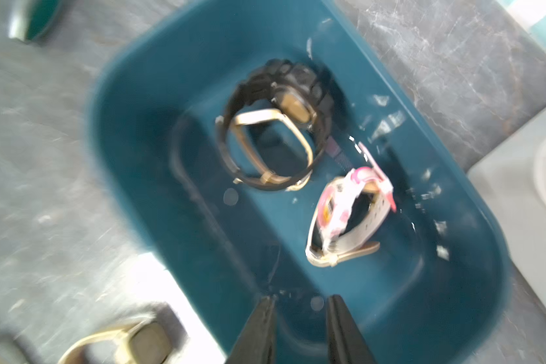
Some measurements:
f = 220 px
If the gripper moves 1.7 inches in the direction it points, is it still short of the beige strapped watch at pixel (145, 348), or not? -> no
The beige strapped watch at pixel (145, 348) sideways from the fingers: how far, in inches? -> left: 4.4 inches
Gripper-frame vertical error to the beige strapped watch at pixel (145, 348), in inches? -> down: 3.0 inches
